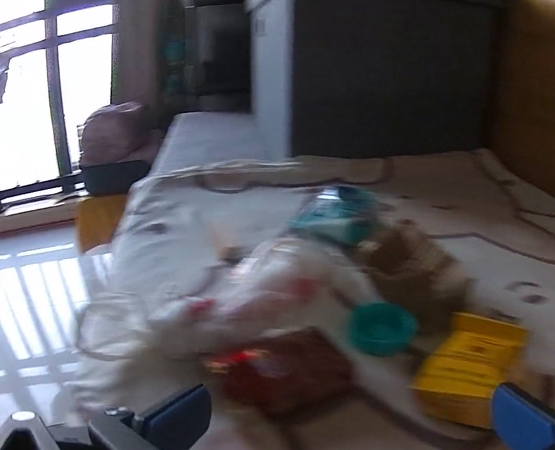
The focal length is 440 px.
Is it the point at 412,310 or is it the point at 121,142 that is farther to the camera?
the point at 121,142

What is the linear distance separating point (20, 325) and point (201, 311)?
1.32 metres

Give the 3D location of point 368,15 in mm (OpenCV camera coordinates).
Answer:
(122, -318, 592)

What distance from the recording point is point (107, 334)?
1.115ft

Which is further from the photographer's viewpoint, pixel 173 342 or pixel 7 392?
pixel 7 392

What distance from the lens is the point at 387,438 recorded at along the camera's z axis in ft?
0.77

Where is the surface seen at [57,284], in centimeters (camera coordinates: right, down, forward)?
(-85.5, 19.7, 152.0)

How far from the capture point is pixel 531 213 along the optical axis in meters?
0.52

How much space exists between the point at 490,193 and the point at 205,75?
100.4cm

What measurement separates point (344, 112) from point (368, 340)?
1.434 ft

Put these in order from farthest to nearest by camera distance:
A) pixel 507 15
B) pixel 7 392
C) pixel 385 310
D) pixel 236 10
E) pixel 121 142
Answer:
pixel 121 142
pixel 236 10
pixel 7 392
pixel 507 15
pixel 385 310

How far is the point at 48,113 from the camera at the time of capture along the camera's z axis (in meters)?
1.91

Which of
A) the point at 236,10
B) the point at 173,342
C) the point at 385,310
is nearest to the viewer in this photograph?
the point at 173,342

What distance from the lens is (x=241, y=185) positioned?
0.64 metres

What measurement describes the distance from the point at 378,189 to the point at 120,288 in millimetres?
386

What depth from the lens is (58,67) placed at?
1.83 m

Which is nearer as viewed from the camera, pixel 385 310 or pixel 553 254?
pixel 385 310

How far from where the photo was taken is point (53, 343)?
1193mm

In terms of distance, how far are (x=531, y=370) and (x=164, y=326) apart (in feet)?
0.89

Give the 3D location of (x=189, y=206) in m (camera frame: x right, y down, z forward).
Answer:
(-0.118, -0.026, 0.574)

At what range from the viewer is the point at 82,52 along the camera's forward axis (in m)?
1.82

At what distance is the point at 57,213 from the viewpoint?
2013 mm

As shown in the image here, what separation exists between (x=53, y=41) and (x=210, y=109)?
1107mm
